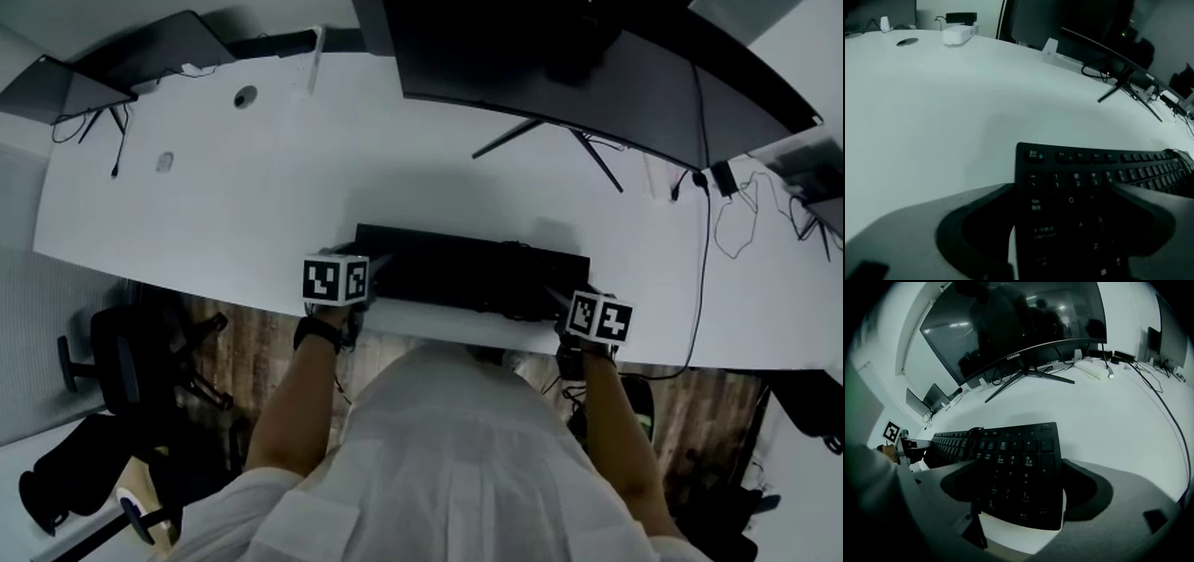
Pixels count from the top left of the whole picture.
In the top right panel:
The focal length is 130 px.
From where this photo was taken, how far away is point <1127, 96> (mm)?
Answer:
Around 342 millimetres.
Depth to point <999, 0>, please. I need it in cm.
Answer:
I'd estimate 37.9 centimetres.
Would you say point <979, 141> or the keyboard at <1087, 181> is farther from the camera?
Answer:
Point <979, 141> sits farther back.
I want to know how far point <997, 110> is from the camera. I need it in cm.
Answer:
It's about 20.1 centimetres away.
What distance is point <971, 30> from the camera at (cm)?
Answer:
It's 31.8 centimetres away.
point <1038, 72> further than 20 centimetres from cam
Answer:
yes
